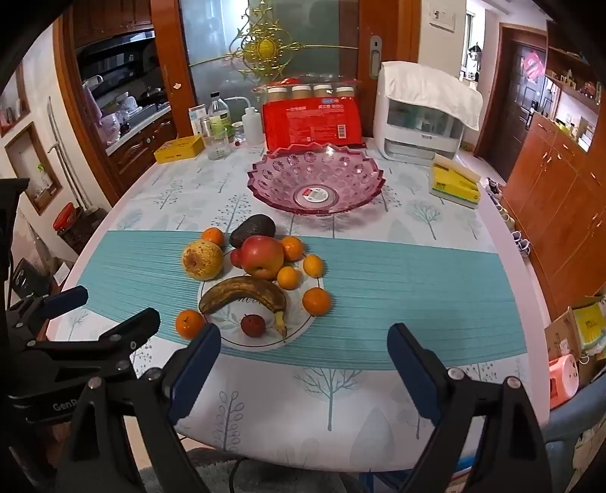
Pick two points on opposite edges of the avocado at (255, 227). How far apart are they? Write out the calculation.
Physical size ≈ 7.9 cm
Edges: (230, 236), (274, 222)
Apparent size = √((274 - 230)² + (236 - 222)²) = 46 px
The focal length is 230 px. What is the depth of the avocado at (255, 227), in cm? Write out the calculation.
Distance = focal length · physical size / apparent size = 230 · 7.9 / 46 = 39.5 cm
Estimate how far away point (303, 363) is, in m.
0.285
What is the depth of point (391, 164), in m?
0.582
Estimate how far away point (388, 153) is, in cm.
58.4
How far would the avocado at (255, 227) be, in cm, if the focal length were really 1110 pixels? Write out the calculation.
Distance = focal length · physical size / apparent size = 1110 · 7.9 / 46 = 190.6 cm
